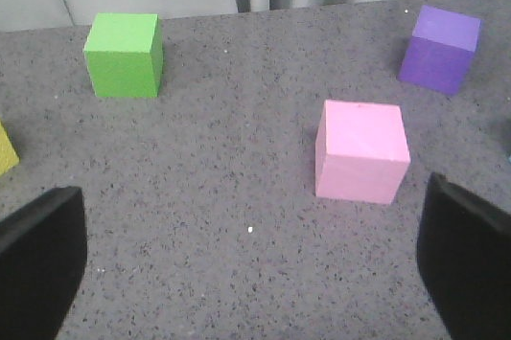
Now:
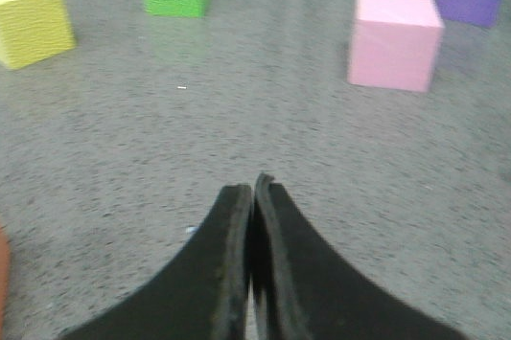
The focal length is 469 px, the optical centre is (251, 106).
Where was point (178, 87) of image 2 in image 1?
[140, 219]
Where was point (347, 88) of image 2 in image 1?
[314, 204]
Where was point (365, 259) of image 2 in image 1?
out of view
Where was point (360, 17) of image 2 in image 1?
[327, 147]
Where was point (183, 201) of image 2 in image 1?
out of view
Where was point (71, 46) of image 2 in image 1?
[16, 162]
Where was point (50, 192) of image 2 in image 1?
out of view
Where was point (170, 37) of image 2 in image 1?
[125, 134]
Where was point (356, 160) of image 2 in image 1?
[325, 318]
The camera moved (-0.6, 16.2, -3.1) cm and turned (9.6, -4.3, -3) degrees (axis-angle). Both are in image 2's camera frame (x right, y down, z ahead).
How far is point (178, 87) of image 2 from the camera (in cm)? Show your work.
Same point in image 1: (140, 219)
Lens distortion: small
With the camera's turn undone = (140, 219) rotated by (-9.6, 4.3, 3) degrees = (164, 298)
Parallax in y = 298 - 87 = 211 px
Pixels from centre = 298 - 106 = 192 px
Depth = (focal length · move down - pixels from centre · move ahead) / parallax = (469 · 16.2 - 192 · (-3.1)) / 211 = (7597.8 - (-595.2)) / 211 = 8193 / 211 = 38.8 cm
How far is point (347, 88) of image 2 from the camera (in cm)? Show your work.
Same point in image 1: (314, 204)
Lens distortion: small
With the camera's turn undone = (314, 204) rotated by (-9.6, 4.3, 3) degrees = (347, 296)
Parallax in y = 296 - 88 = 208 px
Pixels from centre = 296 - 106 = 190 px
Depth = (focal length · move down - pixels from centre · move ahead) / parallax = (469 · 16.2 - 190 · (-3.1)) / 208 = (7597.8 - (-589)) / 208 = 8186.8 / 208 = 39.4 cm
